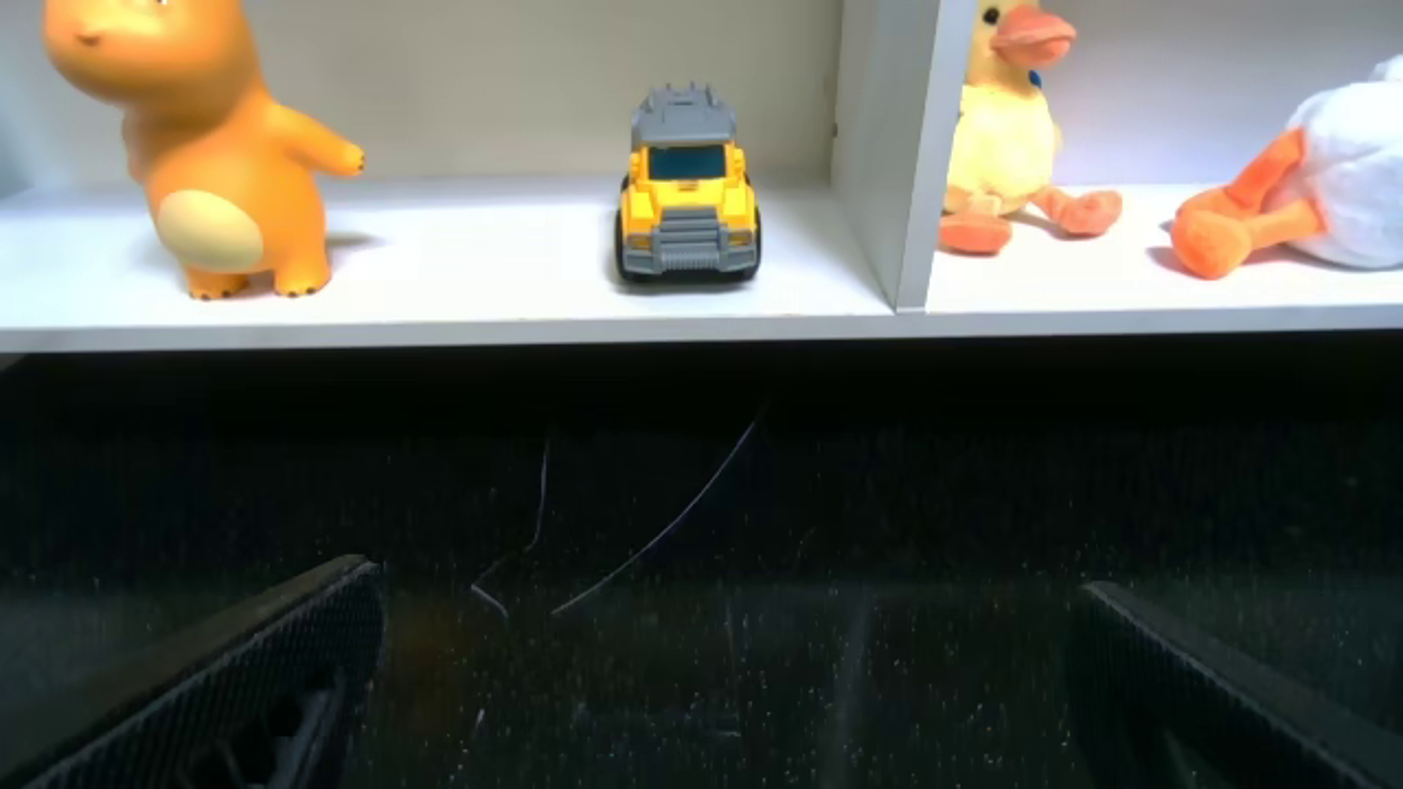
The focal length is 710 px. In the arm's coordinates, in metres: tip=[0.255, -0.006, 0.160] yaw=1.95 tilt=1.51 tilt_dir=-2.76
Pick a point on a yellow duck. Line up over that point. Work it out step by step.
Yellow duck: at (1005, 130)
Spot straight below the gripper: below the picture
Gap right in the picture ≈ 0.133 m
Gap up in the picture ≈ 0.298 m
Picture right, in the arm's axes = (cos(yaw), sin(yaw)) = (cos(1.95), sin(1.95)) = (-0.370, 0.929)
Picture up, in the arm's axes = (-sin(yaw), cos(yaw)) = (-0.929, -0.370)
Move = gap right × picture right + gap up × picture up = 0.133 × (-0.370, 0.929) + 0.298 × (-0.929, -0.370) = (-0.326, 0.013) m
Goal = tip + move = (0.255, -0.006) + (-0.326, 0.013) = (-0.071, 0.007) m
Length of the move = √((-0.326)² + 0.013²) = 0.326 m
Already lined up (within 0.02 m)? 0.326 ≥ 0.02, so no
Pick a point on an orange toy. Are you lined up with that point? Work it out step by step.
Orange toy: at (226, 152)
Spot straight below the gripper: below the picture
Gap right in the picture ≈ -0.198 m
Gap up in the picture ≈ 0.214 m
Picture right, in the arm's axes = (cos(yaw), sin(yaw)) = (cos(1.95), sin(1.95)) = (-0.370, 0.929)
Picture up, in the arm's axes = (-sin(yaw), cos(yaw)) = (-0.929, -0.370)
Move = gap right × picture right + gap up × picture up = -0.198 × (-0.370, 0.929) + 0.214 × (-0.929, -0.370) = (-0.126, -0.263) m
Goal = tip + move = (0.255, -0.006) + (-0.126, -0.263) = (0.129, -0.269) m
Length of the move = √((-0.126)² + (-0.263)²) = 0.292 m
Lined up (within 0.02 m)? 0.292 ≥ 0.02, so no
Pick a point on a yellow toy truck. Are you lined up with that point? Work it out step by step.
Yellow toy truck: at (689, 211)
Spot straight below the gripper: below the picture
Gap right in the picture ≈ -0.013 m
Gap up in the picture ≈ 0.218 m
Picture right, in the arm's axes = (cos(yaw), sin(yaw)) = (cos(1.95), sin(1.95)) = (-0.370, 0.929)
Picture up, in the arm's axes = (-sin(yaw), cos(yaw)) = (-0.929, -0.370)
Move = gap right × picture right + gap up × picture up = -0.013 × (-0.370, 0.929) + 0.218 × (-0.929, -0.370) = (-0.198, -0.093) m
Goal = tip + move = (0.255, -0.006) + (-0.198, -0.093) = (0.057, -0.099) m
Length of the move = √((-0.198)² + (-0.093)²) = 0.219 m
Lined up (within 0.02 m)? 0.219 ≥ 0.02, so no
